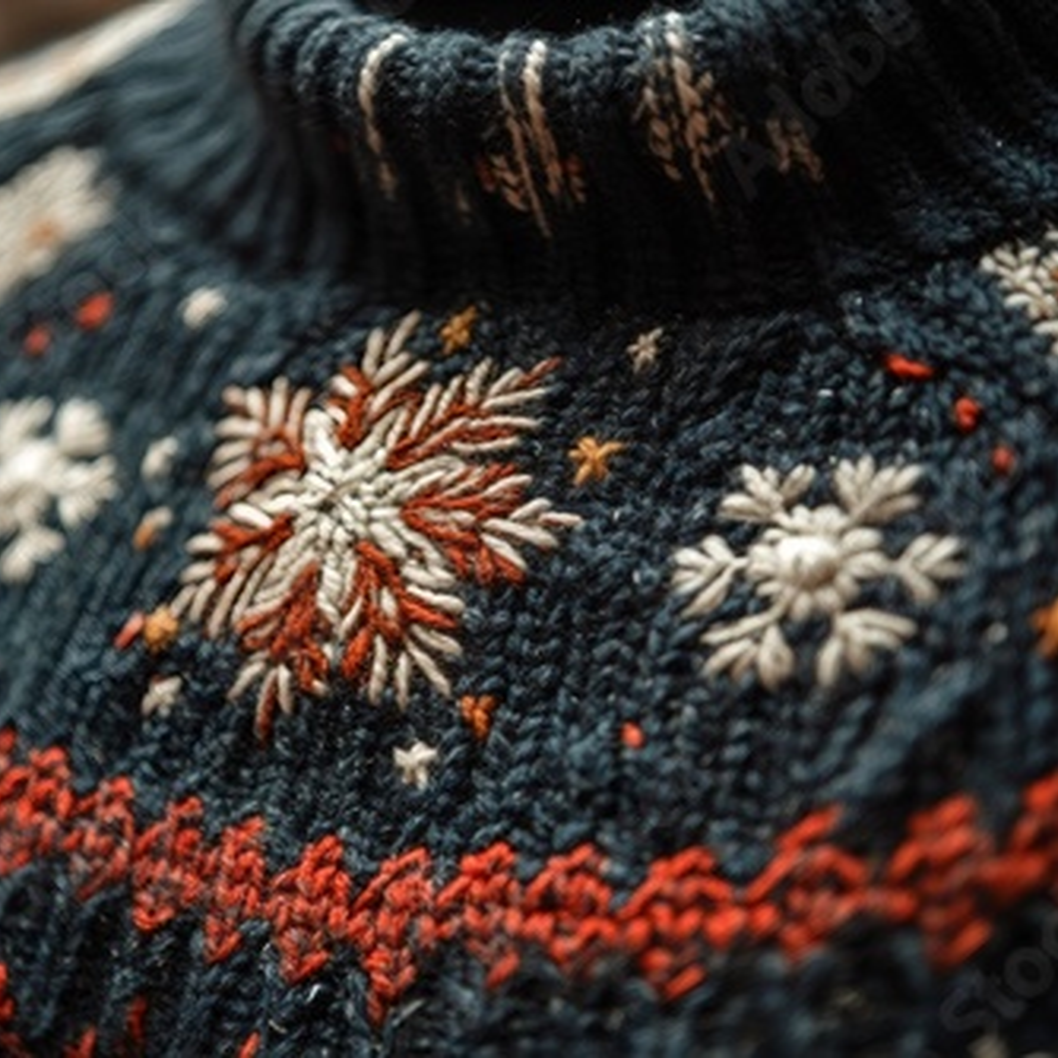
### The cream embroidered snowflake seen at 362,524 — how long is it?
9.0 centimeters.

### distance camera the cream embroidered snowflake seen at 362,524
49.8 centimeters.

